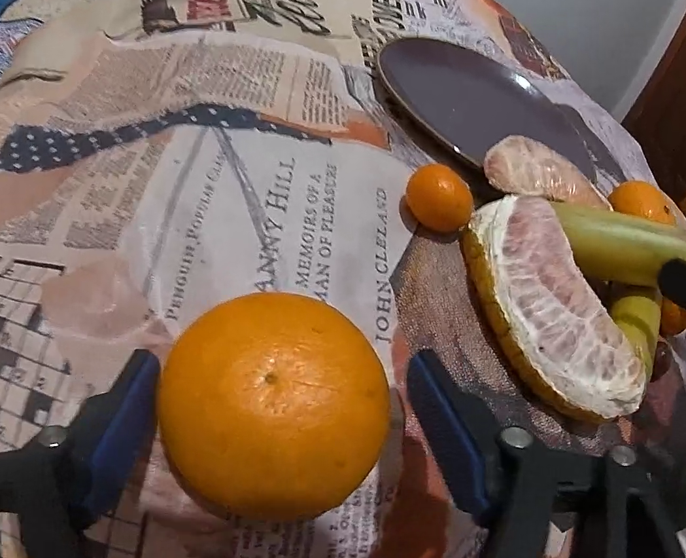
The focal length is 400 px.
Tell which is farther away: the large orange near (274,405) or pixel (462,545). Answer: pixel (462,545)
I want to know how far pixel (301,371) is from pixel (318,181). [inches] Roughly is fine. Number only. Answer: 5
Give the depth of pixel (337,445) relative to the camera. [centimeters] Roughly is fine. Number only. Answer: 8
